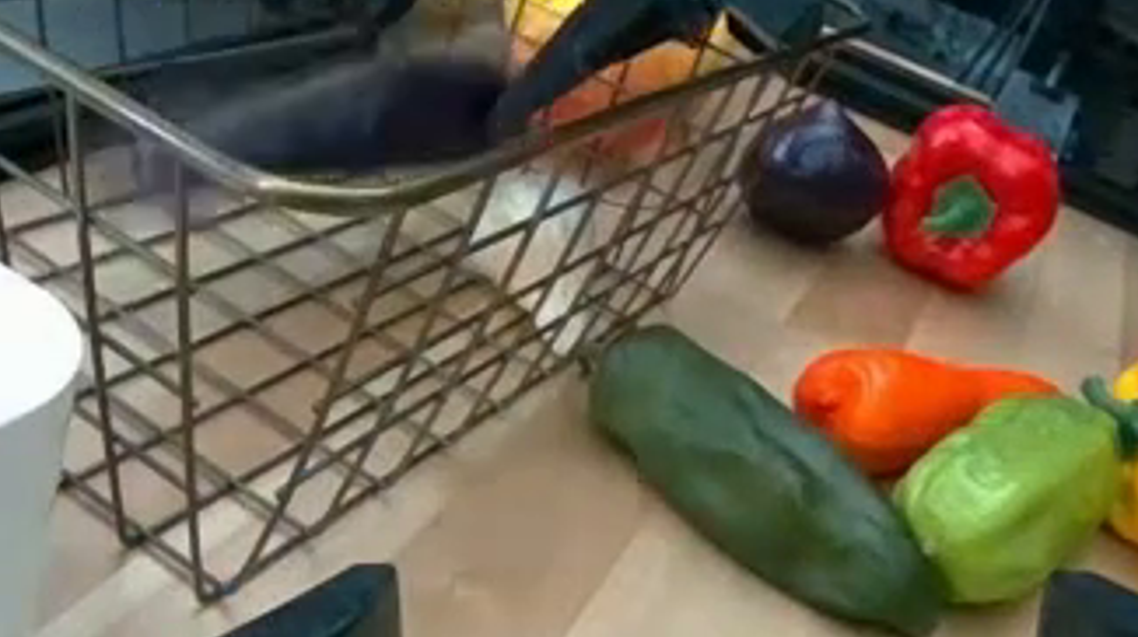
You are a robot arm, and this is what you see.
Can I get the width of the dark eggplant near (814, 173)?
Options: 42 mm | 63 mm | 94 mm

63 mm

Give me the width of the cucumber near (761, 484), please.
Options: 21 mm | 44 mm | 181 mm | 89 mm

44 mm

How wide is the red pepper near (971, 208), so I know how far to open the claw?
Options: 16 mm | 73 mm | 34 mm

73 mm

Okay, and how long is the cucumber near (761, 484)?
Options: 566 mm | 269 mm | 128 mm

128 mm

